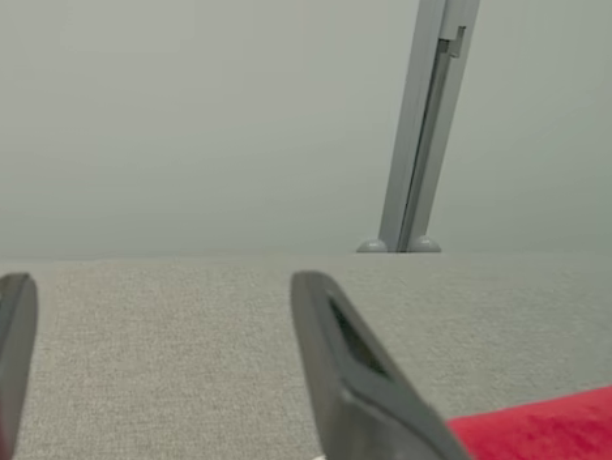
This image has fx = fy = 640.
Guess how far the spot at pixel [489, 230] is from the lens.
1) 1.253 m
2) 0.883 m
2) 0.883 m
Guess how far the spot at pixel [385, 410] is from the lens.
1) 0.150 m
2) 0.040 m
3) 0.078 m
3) 0.078 m
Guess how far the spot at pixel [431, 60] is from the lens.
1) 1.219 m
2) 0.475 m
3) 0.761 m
3) 0.761 m
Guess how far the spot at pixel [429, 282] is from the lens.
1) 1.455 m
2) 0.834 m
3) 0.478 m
3) 0.478 m
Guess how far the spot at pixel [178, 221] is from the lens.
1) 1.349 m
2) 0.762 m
2) 0.762 m
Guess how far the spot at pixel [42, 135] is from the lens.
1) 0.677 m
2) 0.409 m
1) 0.677 m
